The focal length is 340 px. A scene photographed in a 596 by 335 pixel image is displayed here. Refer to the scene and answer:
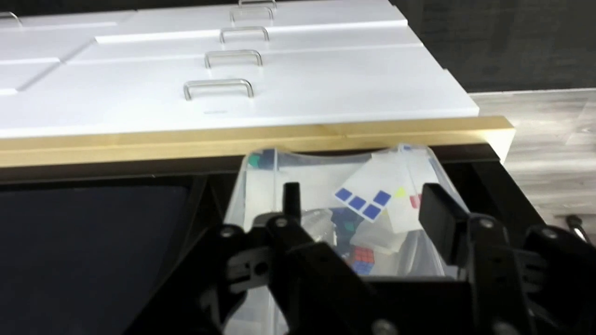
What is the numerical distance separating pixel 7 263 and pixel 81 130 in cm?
21.2

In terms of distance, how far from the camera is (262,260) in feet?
0.38

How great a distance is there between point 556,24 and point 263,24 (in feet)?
3.47

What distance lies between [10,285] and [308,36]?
688mm

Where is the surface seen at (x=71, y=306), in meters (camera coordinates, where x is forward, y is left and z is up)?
(0.322, 0.215, -0.130)

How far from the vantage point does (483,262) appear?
9.5cm

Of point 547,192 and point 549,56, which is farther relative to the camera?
point 547,192

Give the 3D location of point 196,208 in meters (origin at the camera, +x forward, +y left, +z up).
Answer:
(0.391, 0.119, -0.045)

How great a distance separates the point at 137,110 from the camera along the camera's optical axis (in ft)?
1.78

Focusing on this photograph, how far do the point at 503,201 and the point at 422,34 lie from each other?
102.5 centimetres

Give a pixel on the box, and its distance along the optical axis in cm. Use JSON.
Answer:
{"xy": [261, 200], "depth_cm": 30.6}

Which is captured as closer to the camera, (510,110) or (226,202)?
(226,202)

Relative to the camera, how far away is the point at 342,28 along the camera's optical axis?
0.83 m

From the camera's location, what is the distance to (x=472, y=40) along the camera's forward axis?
4.067ft

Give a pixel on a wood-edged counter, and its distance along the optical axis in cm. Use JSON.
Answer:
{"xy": [279, 139], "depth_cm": 45.4}

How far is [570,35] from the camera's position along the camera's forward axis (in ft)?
4.02

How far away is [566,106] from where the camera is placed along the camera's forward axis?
1.41m

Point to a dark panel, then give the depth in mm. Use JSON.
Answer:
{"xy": [84, 261], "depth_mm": 363}

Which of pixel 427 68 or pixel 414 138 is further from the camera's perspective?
pixel 427 68

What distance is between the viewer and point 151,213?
41.2 cm
